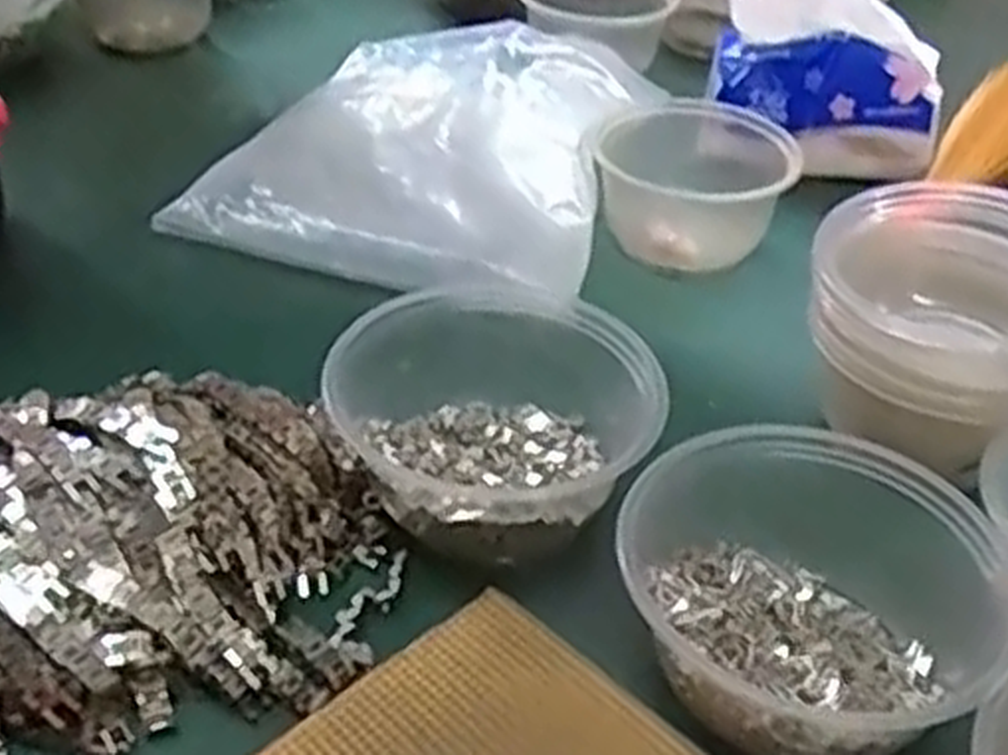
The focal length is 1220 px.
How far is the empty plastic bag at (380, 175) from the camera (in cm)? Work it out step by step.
Edge pixels: (174, 197), (579, 292)
Real span ≈ 25.2 cm
Span in pixels = sqrt((579 - 174)^2 + (292 - 197)^2) = 416 px
Depth = focal length * real span / span in pixels = 1220 * 25.2 / 416 = 73.9 cm
